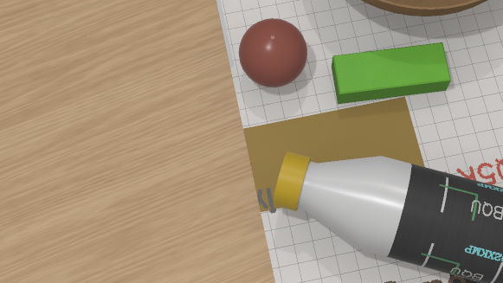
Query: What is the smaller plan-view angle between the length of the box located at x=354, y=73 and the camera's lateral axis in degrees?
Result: 7
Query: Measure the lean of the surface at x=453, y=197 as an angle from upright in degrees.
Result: 75
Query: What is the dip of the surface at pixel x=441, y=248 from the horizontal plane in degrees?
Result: 47
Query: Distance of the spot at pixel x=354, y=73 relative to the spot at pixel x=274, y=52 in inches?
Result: 2.0
